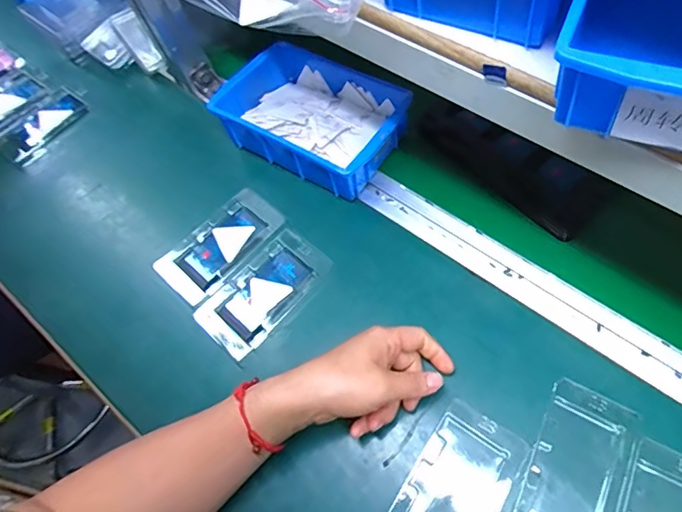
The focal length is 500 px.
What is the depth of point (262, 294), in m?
0.490
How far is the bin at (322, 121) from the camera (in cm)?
58.1
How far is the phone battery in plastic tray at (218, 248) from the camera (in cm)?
52.6
